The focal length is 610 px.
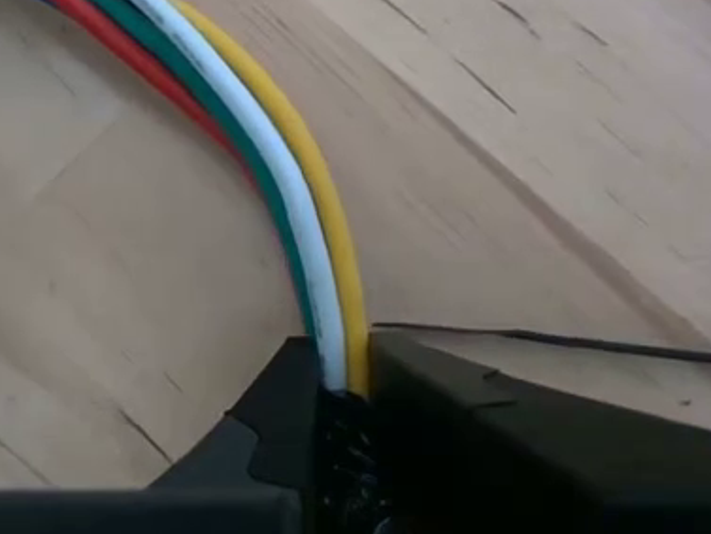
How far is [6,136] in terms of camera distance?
0.118 meters

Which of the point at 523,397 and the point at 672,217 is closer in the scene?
the point at 523,397

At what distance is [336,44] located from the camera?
130 mm

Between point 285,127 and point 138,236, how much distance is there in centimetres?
3.7

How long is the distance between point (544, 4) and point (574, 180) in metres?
0.040

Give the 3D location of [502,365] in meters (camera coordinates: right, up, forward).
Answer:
(0.028, -0.019, 0.122)

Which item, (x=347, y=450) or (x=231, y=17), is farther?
(x=231, y=17)

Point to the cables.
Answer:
(240,108)

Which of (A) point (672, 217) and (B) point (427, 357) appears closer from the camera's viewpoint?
(B) point (427, 357)

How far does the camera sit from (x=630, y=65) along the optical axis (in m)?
0.136

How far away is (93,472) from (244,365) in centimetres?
3.5

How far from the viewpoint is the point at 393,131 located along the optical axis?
0.128 meters

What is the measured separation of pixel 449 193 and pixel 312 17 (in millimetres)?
48

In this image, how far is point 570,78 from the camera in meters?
0.134

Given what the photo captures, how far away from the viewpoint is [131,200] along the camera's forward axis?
119mm

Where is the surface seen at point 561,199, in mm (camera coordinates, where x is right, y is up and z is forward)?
(41, 14, 129)

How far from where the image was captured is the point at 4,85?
0.120 m

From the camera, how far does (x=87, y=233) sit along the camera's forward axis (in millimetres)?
117
